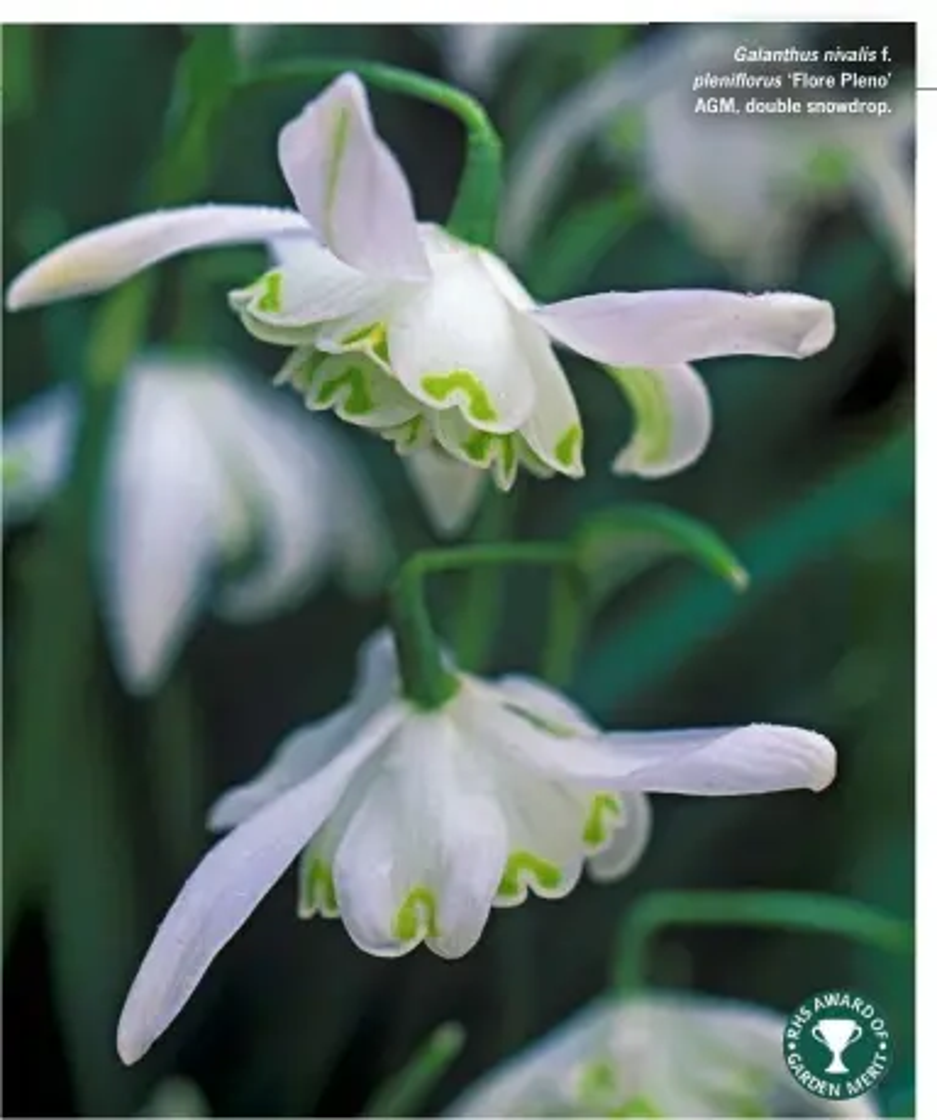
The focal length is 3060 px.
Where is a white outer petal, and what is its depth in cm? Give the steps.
Pixel: (233, 891)
Edge pixels: (118, 1050), (386, 708)
Apparent size = √((386 - 118)² + (1050 - 708)²) = 434 px
Physical size ≈ 2.2 cm
Depth = focal length × physical size / apparent size = 3060 × 2.2 / 434 = 15.5 cm
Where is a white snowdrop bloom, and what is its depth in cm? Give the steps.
Pixel: (440, 821)
Edge pixels: (162, 923), (821, 738)
Apparent size = √((821 - 162)² + (923 - 738)²) = 684 px
Physical size ≈ 3.5 cm
Depth = focal length × physical size / apparent size = 3060 × 3.5 / 684 = 15.7 cm
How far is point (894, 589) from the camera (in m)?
0.194
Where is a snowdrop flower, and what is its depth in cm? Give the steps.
Pixel: (440, 315)
Edge pixels: (45, 257), (813, 352)
Apparent size = √((813 - 45)² + (352 - 257)²) = 774 px
Physical size ≈ 3.8 cm
Depth = focal length × physical size / apparent size = 3060 × 3.8 / 774 = 15.0 cm
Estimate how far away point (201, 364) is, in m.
0.194
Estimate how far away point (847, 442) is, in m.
0.199
